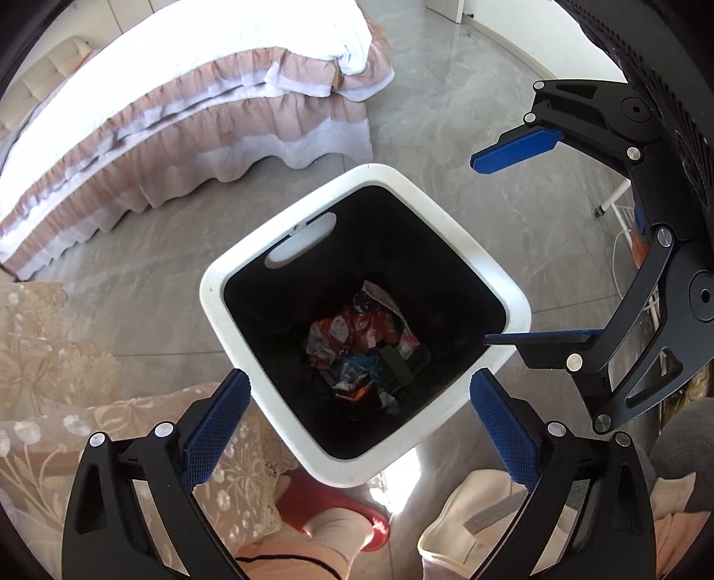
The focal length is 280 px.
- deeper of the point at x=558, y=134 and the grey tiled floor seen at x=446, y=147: the grey tiled floor seen at x=446, y=147
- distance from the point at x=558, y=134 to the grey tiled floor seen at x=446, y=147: 63.1 centimetres
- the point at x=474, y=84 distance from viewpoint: 76.2 centimetres
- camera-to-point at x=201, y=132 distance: 42.5 centimetres
